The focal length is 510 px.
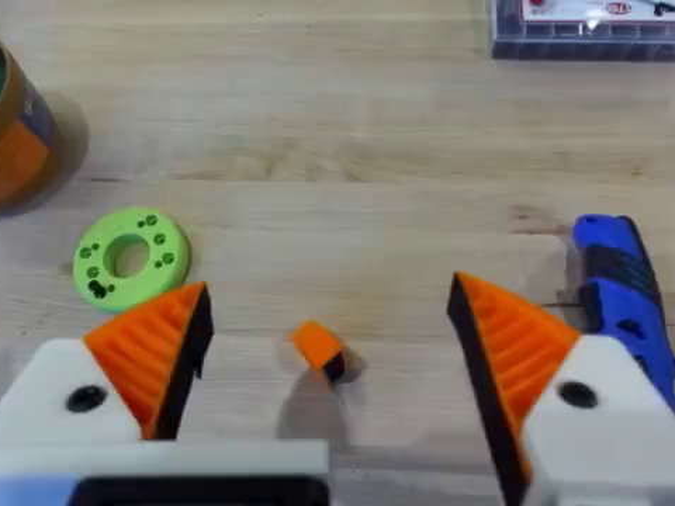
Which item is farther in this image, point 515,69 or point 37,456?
point 515,69

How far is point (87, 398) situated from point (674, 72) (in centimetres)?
54.1

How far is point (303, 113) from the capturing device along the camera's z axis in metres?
0.471

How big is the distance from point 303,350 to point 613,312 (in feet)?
0.707

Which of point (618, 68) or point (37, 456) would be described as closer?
point (37, 456)

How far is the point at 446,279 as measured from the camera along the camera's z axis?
409 millimetres

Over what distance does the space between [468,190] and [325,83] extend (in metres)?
0.169

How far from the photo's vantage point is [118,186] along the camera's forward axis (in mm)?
452

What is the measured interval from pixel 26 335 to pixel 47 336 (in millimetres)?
18

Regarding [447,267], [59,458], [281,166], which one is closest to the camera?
[59,458]

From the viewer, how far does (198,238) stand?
16.94 inches

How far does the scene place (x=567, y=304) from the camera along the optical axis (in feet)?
1.307

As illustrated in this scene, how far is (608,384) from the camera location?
0.120m

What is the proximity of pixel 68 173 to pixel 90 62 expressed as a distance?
0.127 metres

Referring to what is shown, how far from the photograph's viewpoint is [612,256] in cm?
37.5

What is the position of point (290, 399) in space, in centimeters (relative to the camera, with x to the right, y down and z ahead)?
(-3.5, 10.9, 38.1)

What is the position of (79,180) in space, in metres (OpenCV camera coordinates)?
(-0.233, -0.065, 0.455)

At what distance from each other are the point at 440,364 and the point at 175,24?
420mm

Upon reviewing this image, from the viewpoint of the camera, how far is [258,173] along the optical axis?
1.478 feet

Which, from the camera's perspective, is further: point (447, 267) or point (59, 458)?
point (447, 267)

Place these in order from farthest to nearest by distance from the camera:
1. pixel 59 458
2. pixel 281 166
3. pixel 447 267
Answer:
pixel 281 166 > pixel 447 267 > pixel 59 458

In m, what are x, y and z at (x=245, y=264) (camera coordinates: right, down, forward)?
(-0.076, 0.010, 0.420)

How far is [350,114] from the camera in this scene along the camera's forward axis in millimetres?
468
